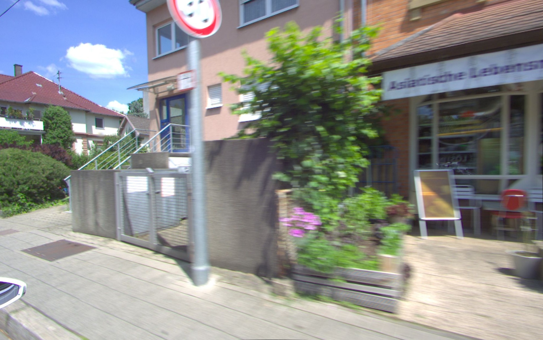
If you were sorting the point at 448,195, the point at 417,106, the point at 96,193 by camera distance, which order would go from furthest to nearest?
the point at 417,106
the point at 96,193
the point at 448,195

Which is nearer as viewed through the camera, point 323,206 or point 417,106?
point 323,206

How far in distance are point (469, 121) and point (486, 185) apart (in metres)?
1.27

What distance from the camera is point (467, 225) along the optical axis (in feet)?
18.5

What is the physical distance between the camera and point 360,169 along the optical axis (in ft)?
19.7

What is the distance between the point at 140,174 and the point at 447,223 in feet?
20.5

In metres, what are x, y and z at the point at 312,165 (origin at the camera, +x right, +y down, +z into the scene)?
(0.48, -0.11, 3.28)

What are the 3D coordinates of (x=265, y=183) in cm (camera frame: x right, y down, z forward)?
(-7, 9, 329)

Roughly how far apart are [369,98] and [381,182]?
297 cm

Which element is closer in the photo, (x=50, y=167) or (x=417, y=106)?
(x=417, y=106)

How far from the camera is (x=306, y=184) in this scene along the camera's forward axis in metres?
3.40

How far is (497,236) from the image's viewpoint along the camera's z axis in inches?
193

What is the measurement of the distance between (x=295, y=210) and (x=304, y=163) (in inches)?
21.5

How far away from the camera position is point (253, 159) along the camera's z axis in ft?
11.0

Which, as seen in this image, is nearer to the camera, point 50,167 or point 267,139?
point 267,139

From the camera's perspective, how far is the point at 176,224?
615 cm

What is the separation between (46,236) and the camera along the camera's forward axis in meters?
5.49

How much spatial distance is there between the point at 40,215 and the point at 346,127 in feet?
28.1

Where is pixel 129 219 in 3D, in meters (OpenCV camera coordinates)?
(-2.63, 0.79, 5.15)

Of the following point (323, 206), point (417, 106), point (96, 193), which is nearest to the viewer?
point (323, 206)

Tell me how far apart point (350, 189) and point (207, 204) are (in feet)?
10.6

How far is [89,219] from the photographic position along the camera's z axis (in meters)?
5.56

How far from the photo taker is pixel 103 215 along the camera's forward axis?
533 cm
